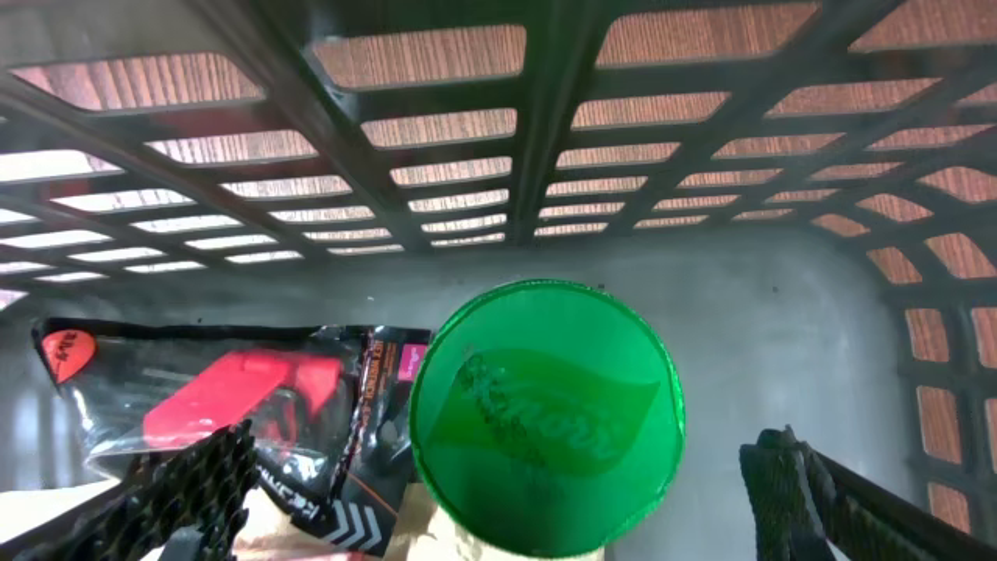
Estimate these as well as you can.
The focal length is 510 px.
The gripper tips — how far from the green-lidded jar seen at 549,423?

Roughly 0.026m.

